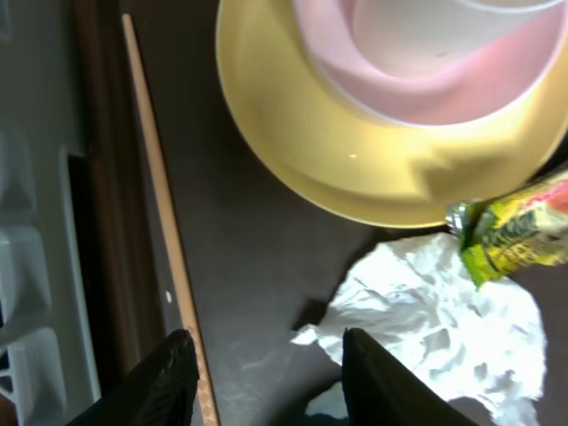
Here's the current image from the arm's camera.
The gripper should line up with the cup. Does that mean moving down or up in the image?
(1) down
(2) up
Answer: (2) up
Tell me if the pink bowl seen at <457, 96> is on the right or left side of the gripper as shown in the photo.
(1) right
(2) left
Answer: (1) right
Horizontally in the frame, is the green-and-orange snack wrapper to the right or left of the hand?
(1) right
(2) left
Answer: (1) right
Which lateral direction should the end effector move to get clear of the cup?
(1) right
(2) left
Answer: (2) left
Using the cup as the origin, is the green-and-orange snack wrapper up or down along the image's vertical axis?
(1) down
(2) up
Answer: (1) down
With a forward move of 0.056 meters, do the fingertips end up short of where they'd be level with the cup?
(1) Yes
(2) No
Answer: (1) Yes
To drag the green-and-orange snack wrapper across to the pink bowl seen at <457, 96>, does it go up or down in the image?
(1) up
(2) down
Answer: (1) up
